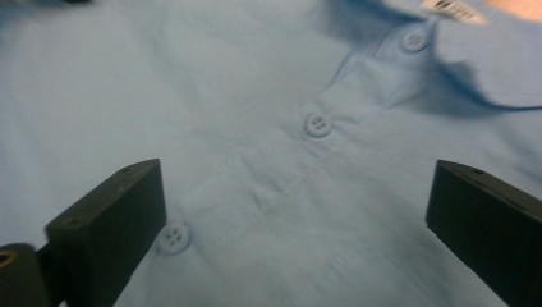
What's the z-distance of the spot at (267,168) from the camera? Give it in centimetres. Just the number.

12.3

Estimate the distance from the camera to the spot at (318,177). Give it in centimetres. Just the number.

12.0

From where the camera stands, is the spot at (439,246) or the spot at (96,53) closer?

spot at (439,246)

